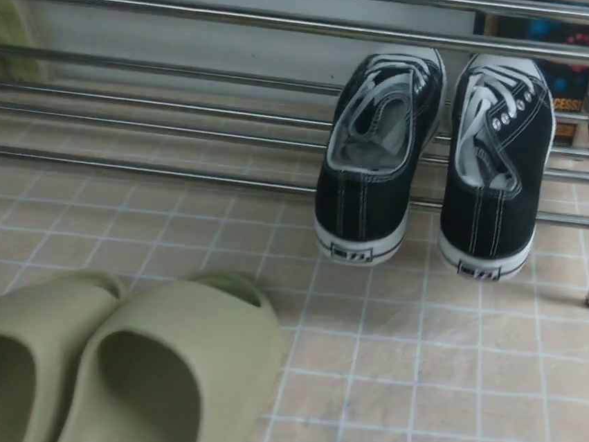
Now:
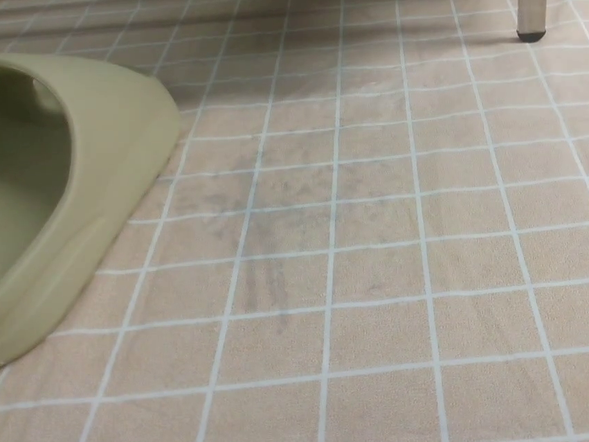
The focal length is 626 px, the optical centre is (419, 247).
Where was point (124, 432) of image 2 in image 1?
out of view
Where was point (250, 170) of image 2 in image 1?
[335, 422]
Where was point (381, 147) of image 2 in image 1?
[451, 422]
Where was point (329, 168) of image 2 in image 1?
[403, 438]
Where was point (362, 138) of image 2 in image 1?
[436, 405]
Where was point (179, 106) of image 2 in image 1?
[280, 320]
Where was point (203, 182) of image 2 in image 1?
[295, 430]
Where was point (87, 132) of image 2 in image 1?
[216, 412]
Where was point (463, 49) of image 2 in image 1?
[535, 304]
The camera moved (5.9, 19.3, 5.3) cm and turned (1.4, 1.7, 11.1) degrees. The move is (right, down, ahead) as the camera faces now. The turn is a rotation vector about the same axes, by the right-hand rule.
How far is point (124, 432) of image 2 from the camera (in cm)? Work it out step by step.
Match in image 1: out of view, so can't triangulate
Estimated depth ≈ 25.9 cm
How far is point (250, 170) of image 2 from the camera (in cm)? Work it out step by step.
Match in image 1: (335, 422)
Lens distortion: small
Corrected for the turn = (335, 422) rotated by (-1.4, -1.7, -11.1) degrees = (353, 454)
Shift in y = 454 − 170 = 284 px
Pixels from centre = 454 − 247 = 207 px
Depth = (focal length × move down − pixels from centre × move ahead) / shift = (626 × 19.3 − 207 × 5.3) / 284 = (12081.8 − 1097.1) / 284 = 10984.7 / 284 = 38.7 cm
